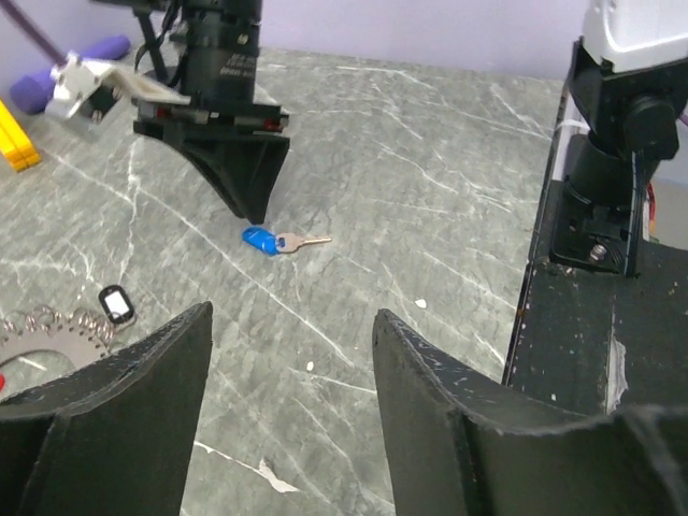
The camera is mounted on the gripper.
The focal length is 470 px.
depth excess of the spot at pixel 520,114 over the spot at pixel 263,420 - 26.0 cm
